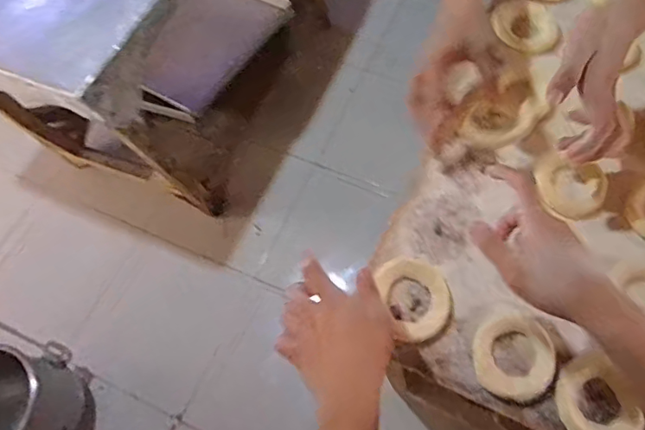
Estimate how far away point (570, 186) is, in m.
0.597
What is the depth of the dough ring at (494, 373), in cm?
51.7
